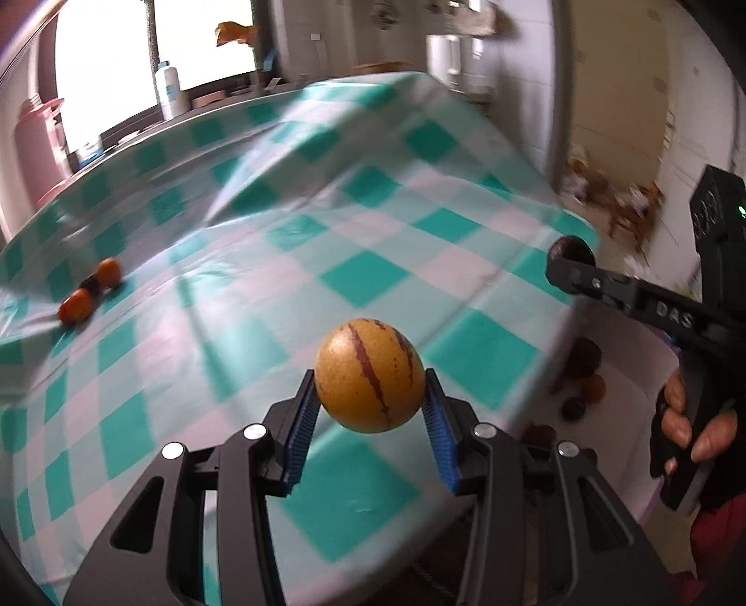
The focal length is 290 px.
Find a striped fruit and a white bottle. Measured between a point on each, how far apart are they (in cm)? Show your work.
Striped fruit: pixel (369, 369), depth ≈ 9.5 cm
White bottle: pixel (175, 104), depth ≈ 64.9 cm
Gap across the image ≈ 103.0 cm
Depth gap = 64.9 - 9.5 = 55.4 cm
Total distance = √(gap across the image² + depth gap²) = √(103.0² + 55.4²) = 117.0 cm
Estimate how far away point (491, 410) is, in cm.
13.7
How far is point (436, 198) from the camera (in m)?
0.31
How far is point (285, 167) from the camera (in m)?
0.34
